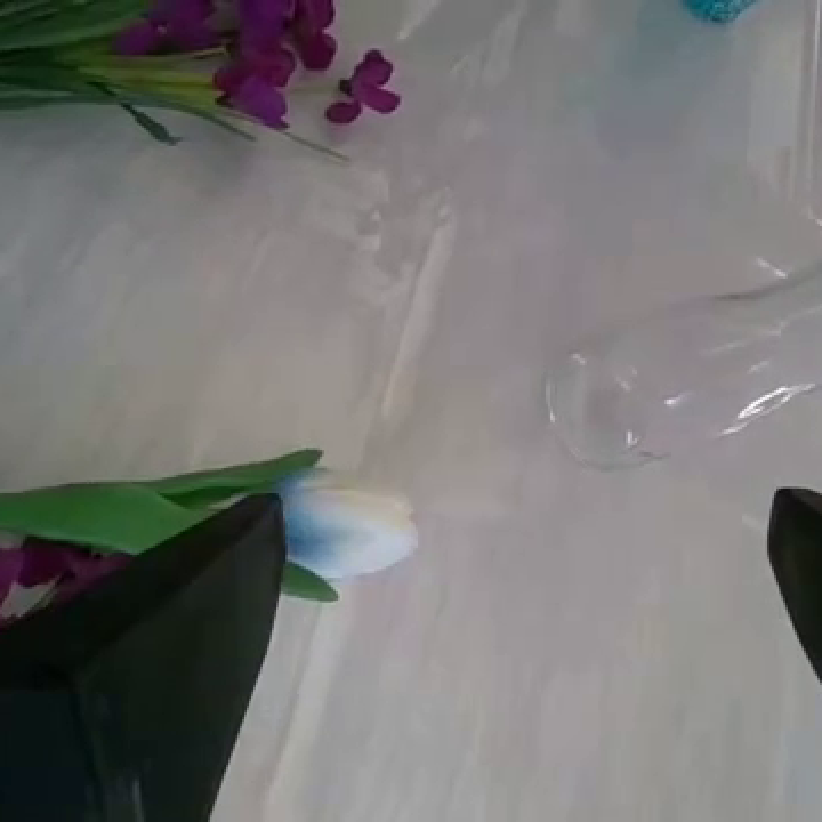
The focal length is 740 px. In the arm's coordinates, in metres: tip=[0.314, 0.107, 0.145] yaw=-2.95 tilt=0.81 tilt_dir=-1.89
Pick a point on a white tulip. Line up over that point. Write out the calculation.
White tulip: pixel (341, 530)
Where the gripper would land: (296, 592)
Error right in the image: about 0.014 m
Error up in the image: about 0.019 m
Image right, in the arm's axes = (cos(yaw), sin(yaw)) = (cos(-2.95), sin(-2.95)) = (-0.982, -0.190)
Image up, in the arm's axes = (-sin(yaw), cos(yaw)) = (0.190, -0.982)
Move = error right * image right + error up * image up = 0.014 * (-0.982, -0.190) + 0.019 * (0.190, -0.982) = (-0.010, -0.021) m
Goal = tip + move = (0.314, 0.107) + (-0.010, -0.021) = (0.304, 0.086) m
Length of the move = sqrt((-0.010)^2 + (-0.021)^2) = 0.023 m
Lined up before moving (within 0.02 m)? 0.023 >= 0.02, so no
